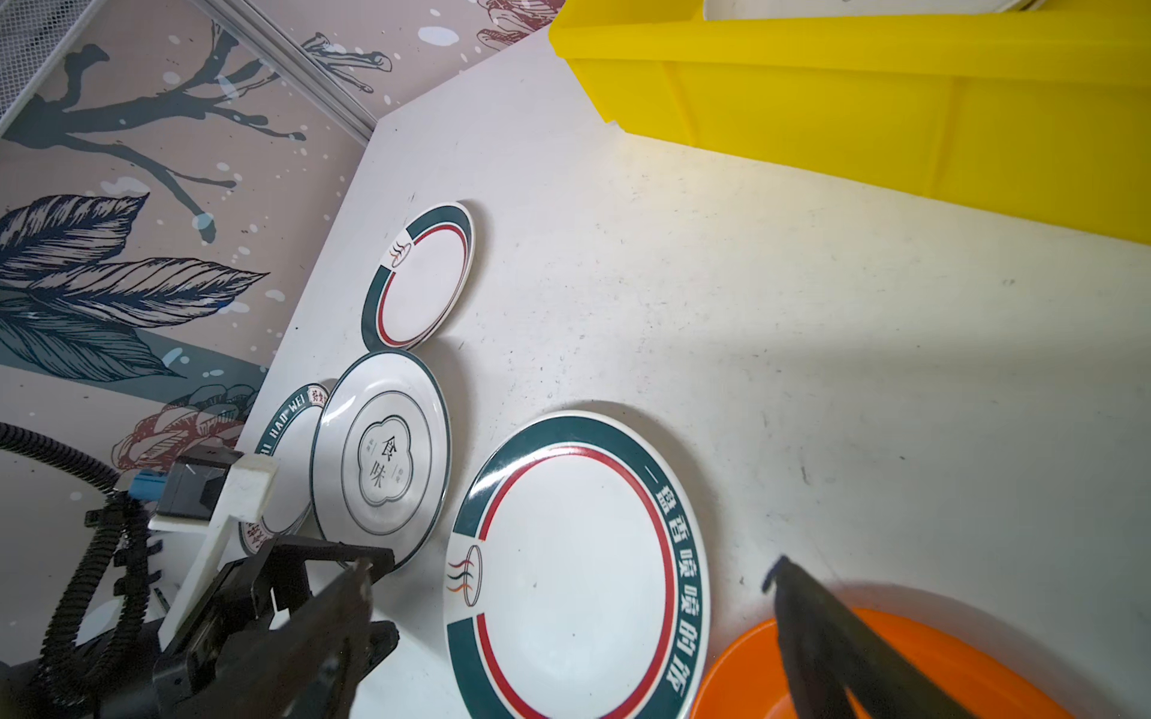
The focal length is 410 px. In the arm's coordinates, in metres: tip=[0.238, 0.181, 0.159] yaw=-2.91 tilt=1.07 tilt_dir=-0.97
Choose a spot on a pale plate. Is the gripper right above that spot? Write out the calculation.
Pale plate: at (577, 600)
Going straight down, the gripper lands at: (730, 582)
Error right in the image ≈ -0.091 m
Error up in the image ≈ -0.008 m
Image right, in the arm's axes = (cos(yaw), sin(yaw)) = (cos(-2.91), sin(-2.91)) = (-0.973, -0.230)
Image up, in the arm's axes = (-sin(yaw), cos(yaw)) = (0.230, -0.973)
Move = error right × image right + error up × image up = -0.091 × (-0.973, -0.230) + (-0.008) × (0.230, -0.973) = (0.087, 0.029) m
Target = tip + move = (0.238, 0.181) + (0.087, 0.029) = (0.325, 0.210) m
Distance to move = √(0.087² + 0.029²) = 0.092 m
Lined up (within 0.02 m)? 0.092 ≥ 0.02, so no
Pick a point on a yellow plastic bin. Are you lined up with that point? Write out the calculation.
Yellow plastic bin: at (993, 113)
Going straight down, the gripper lands at: (730, 582)
Error right in the image ≈ 0.143 m
Error up in the image ≈ 0.147 m
Image right, in the arm's axes = (cos(yaw), sin(yaw)) = (cos(-2.91), sin(-2.91)) = (-0.973, -0.230)
Image up, in the arm's axes = (-sin(yaw), cos(yaw)) = (0.230, -0.973)
Move = error right × image right + error up × image up = 0.143 × (-0.973, -0.230) + 0.147 × (0.230, -0.973) = (-0.105, -0.176) m
Target = tip + move = (0.238, 0.181) + (-0.105, -0.176) = (0.133, 0.005) m
Distance to move = √((-0.105)² + (-0.176)²) = 0.205 m
Lined up (within 0.02 m)? 0.205 ≥ 0.02, so no
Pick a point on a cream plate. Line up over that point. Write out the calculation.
Cream plate: at (425, 263)
Going straight down, the gripper lands at: (730, 582)
Error right in the image ≈ -0.282 m
Error up in the image ≈ 0.308 m
Image right, in the arm's axes = (cos(yaw), sin(yaw)) = (cos(-2.91), sin(-2.91)) = (-0.973, -0.230)
Image up, in the arm's axes = (-sin(yaw), cos(yaw)) = (0.230, -0.973)
Move = error right × image right + error up × image up = -0.282 × (-0.973, -0.230) + 0.308 × (0.230, -0.973) = (0.345, -0.235) m
Target = tip + move = (0.238, 0.181) + (0.345, -0.235) = (0.583, -0.054) m
Distance to move = √(0.345² + (-0.235)²) = 0.417 m
Lined up before moving (within 0.02 m)? 0.417 ≥ 0.02, so no
